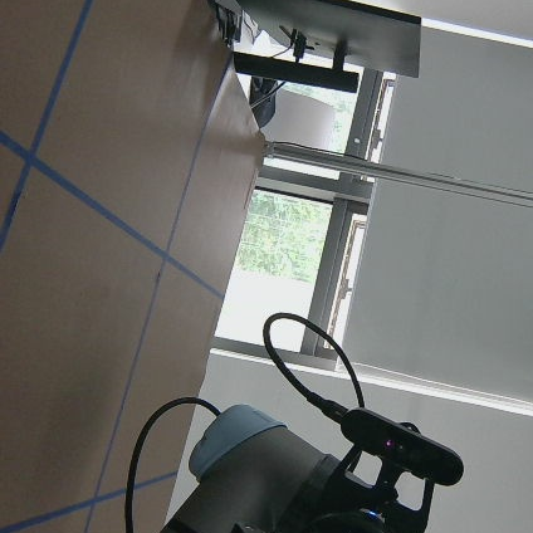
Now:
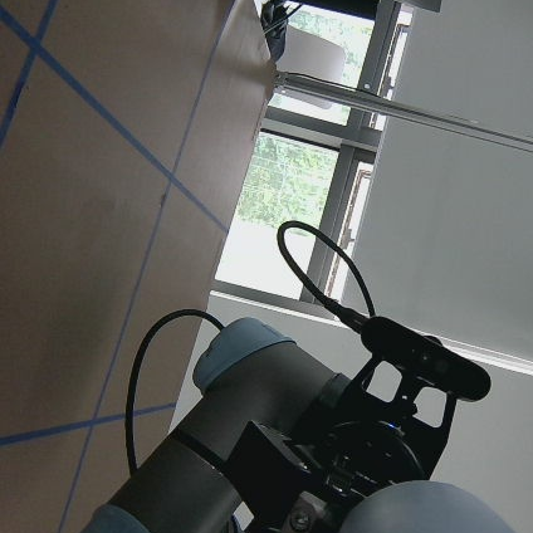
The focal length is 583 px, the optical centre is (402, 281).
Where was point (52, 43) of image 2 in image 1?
[45, 153]
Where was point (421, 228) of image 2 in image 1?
[416, 275]
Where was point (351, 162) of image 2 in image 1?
[345, 214]
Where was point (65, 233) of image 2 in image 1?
[63, 323]
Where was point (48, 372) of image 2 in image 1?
[48, 458]
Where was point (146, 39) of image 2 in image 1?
[136, 134]
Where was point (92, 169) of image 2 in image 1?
[87, 260]
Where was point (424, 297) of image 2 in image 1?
[422, 343]
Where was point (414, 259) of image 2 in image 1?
[411, 306]
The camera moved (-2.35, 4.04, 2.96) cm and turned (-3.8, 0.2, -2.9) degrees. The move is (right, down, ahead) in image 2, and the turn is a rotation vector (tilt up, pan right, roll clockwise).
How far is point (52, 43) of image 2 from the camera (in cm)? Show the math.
Match in image 1: (45, 153)
Lens distortion: small
Without the rotation = (45, 153) rotated by (3.8, -0.2, 2.9) degrees = (44, 93)
Parallax in y = 93 - 43 = 50 px
Pixels from centre = 93 - 281 = -188 px
Depth = (focal length · move down - pixels from centre · move ahead) / parallax = (583 · 4.04 - (-188) · 2.96) / 50 = (2355.32 - (-556.48)) / 50 = 2911.8 / 50 = 58.2 cm
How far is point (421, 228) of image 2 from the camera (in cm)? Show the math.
Match in image 1: (416, 275)
Lens distortion: small
Without the rotation = (416, 275) rotated by (3.8, -0.2, 2.9) degrees = (415, 237)
Parallax in y = 237 - 228 = 9 px, too small to triangulate
Estimated depth ≈ 263.2 cm
